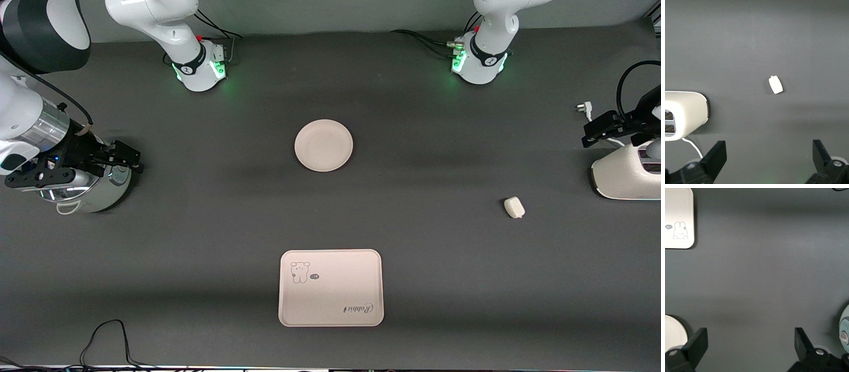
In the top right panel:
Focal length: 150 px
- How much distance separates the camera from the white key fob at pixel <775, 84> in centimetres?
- 56.0 cm.
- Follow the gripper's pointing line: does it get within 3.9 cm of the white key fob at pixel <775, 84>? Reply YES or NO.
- NO.
